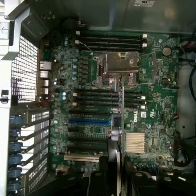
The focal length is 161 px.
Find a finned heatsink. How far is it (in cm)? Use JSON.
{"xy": [135, 143], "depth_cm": 35.9}
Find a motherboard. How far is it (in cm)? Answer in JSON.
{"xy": [156, 81], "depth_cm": 36.2}
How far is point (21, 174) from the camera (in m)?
0.242
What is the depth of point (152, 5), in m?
0.265
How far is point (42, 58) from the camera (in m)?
0.355
